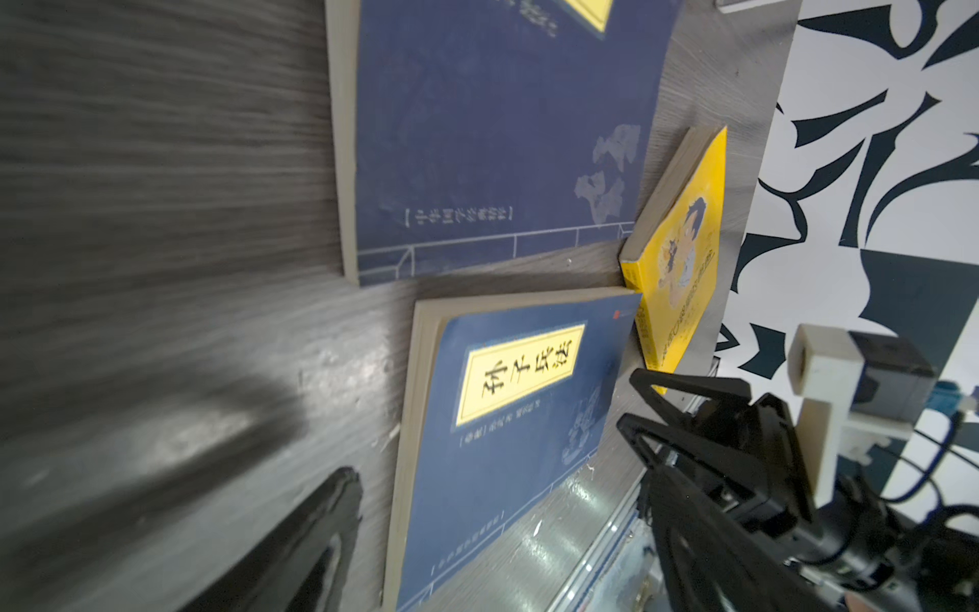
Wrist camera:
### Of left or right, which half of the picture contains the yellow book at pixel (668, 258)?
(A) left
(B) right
(B)

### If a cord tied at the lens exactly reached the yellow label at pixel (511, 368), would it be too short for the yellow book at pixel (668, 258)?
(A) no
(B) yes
(B)

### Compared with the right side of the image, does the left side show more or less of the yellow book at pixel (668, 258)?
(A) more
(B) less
(B)

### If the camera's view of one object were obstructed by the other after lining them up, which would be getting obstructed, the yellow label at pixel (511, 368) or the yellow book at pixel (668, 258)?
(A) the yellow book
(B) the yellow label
(A)

